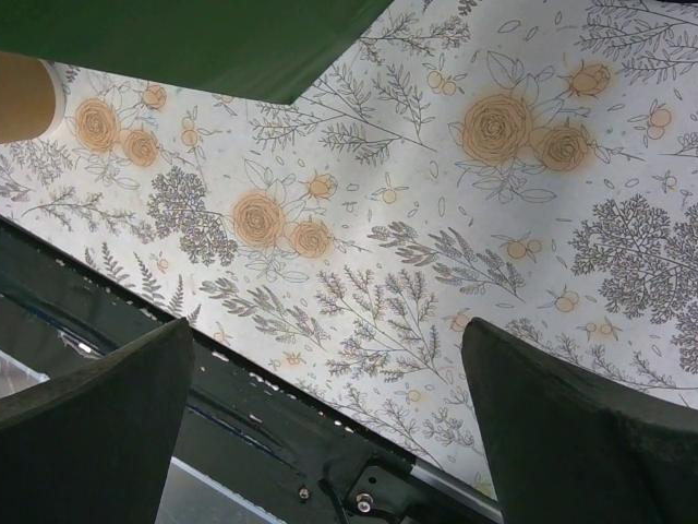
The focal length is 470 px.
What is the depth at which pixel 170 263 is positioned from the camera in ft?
1.21

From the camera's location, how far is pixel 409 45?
29.2cm

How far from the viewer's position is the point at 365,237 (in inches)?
12.97

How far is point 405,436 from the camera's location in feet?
1.19

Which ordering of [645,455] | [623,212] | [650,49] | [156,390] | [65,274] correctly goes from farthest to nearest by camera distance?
[65,274] → [623,212] → [650,49] → [156,390] → [645,455]

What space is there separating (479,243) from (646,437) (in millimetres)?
257

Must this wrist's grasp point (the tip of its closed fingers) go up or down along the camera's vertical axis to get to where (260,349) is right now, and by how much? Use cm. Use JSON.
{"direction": "down", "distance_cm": 5.0}

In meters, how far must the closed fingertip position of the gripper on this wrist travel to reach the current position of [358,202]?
0.19

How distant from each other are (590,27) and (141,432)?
0.30 meters

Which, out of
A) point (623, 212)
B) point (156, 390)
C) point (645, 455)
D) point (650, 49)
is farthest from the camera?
point (623, 212)

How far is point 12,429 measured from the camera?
6.3cm

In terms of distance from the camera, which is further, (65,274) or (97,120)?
(65,274)

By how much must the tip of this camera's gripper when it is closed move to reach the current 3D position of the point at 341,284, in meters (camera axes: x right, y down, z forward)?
(0.001, -0.004, 0.193)

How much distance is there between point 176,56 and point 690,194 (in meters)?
0.29

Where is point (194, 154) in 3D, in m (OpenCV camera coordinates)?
(-0.113, -0.079, 0.341)

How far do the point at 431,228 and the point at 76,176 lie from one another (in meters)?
0.28

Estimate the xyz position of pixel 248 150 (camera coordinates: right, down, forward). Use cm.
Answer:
(-7.2, -7.9, 33.2)

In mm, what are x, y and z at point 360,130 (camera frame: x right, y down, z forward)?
(7, -86, 311)

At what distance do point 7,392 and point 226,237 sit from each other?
0.985ft

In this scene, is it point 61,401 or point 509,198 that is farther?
point 509,198

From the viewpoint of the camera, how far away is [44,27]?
10.9 cm

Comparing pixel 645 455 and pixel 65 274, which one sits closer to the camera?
pixel 645 455

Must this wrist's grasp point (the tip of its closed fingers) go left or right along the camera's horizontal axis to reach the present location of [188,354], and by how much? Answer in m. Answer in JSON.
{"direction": "left", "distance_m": 0.042}

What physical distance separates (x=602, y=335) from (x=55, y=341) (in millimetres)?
444

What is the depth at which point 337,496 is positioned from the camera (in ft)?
1.27

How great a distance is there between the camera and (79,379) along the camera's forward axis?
0.299ft

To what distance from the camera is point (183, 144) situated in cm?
34.1
